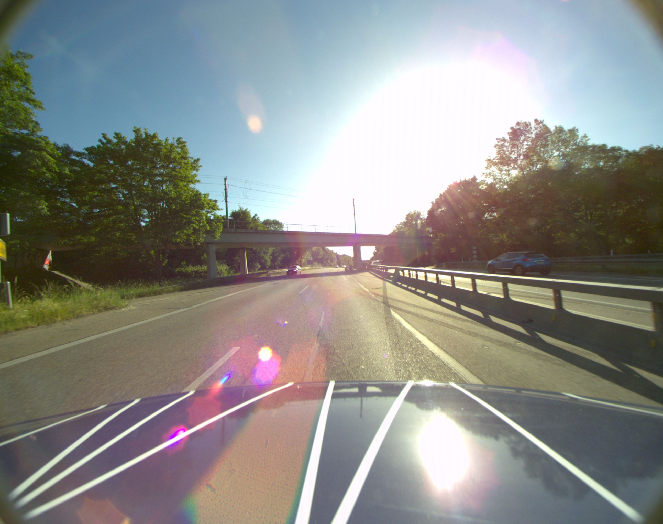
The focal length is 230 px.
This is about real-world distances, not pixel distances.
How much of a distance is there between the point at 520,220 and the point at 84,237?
5216 cm

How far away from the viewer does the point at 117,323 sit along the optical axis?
7.23 metres

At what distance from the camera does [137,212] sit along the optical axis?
750 inches

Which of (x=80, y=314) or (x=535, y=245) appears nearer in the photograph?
(x=80, y=314)

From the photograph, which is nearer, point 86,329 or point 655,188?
point 86,329

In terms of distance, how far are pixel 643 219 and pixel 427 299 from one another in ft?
126

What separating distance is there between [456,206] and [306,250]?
47075 mm

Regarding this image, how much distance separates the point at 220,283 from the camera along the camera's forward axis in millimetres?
23277

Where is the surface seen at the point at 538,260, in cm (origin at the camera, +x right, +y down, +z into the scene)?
(1178, -23, 1331)

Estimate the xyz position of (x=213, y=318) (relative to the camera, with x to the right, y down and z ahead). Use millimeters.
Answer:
(-3763, 1722, 7377)

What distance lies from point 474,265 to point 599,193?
1621cm

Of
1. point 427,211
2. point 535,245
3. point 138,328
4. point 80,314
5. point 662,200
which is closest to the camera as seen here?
point 138,328

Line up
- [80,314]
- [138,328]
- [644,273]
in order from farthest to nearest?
[644,273]
[80,314]
[138,328]

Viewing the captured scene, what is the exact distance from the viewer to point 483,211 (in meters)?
40.3

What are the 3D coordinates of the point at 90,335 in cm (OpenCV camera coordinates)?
(-628, 184, 604)

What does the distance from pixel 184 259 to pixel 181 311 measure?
36000 millimetres

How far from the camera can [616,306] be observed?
3135 millimetres

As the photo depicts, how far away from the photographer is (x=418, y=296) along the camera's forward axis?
31.9 ft

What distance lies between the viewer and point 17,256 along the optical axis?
68.3ft

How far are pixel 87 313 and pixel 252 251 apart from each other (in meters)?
46.4

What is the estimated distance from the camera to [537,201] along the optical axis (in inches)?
1322

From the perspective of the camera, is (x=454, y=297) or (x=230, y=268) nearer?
(x=454, y=297)

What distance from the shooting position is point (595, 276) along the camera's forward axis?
44.5ft
